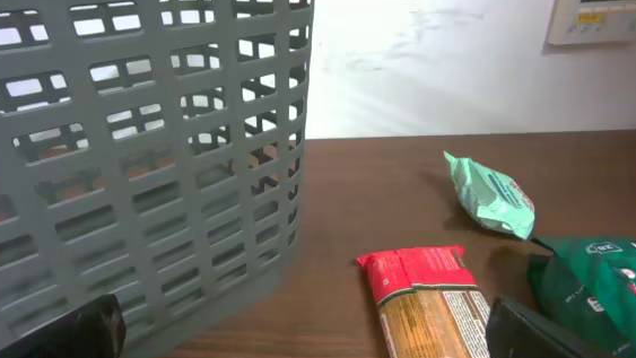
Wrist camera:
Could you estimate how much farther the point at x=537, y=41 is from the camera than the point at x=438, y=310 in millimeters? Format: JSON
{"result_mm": 295}
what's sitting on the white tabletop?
The tabletop is brown, not white; it has a grey basket and some packets on it.
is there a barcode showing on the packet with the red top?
Yes, there's a barcode along its right side.
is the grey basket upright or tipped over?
Upright
